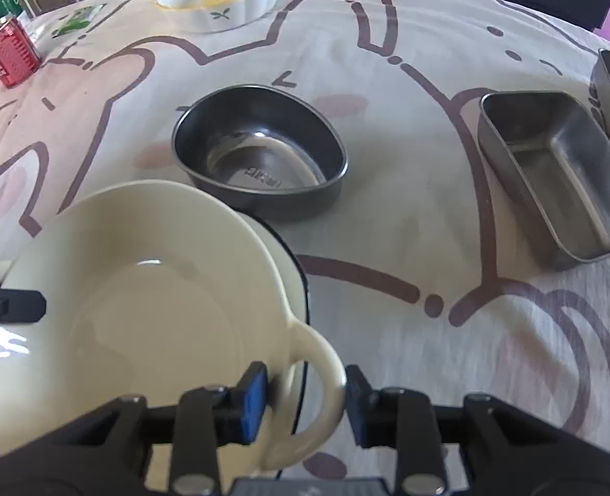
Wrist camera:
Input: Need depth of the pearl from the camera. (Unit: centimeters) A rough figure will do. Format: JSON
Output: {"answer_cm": null}
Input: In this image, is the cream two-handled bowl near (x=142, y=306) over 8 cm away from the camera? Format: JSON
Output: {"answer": true}
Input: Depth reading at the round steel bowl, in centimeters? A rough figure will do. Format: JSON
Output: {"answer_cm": 27}
